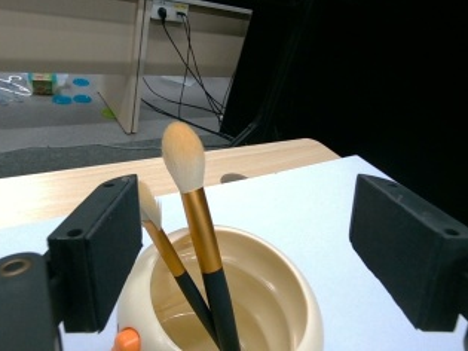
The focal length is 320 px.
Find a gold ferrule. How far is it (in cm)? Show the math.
Pixel: (193, 198)
Endpoints: (192, 190), (212, 271)
Span in pixels = sqrt((212 - 192)**2 + (271 - 190)**2) = 83 px
Actual span ~ 4.3 cm
Depth = focal length * actual span / span in pixels = 320 * 4.3 / 83 = 16.6 cm
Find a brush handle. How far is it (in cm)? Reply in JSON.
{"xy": [184, 281], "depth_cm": 16.7}
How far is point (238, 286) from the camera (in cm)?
20.3
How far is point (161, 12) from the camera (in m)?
1.364
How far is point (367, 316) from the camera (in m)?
0.287
